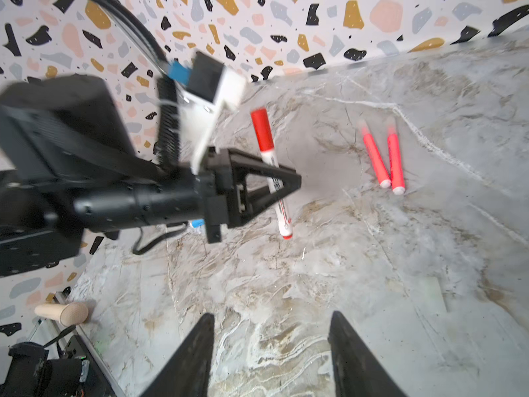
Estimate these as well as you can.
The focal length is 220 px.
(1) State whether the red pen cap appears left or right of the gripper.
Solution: left
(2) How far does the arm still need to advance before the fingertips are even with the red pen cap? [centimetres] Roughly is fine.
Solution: about 16 centimetres
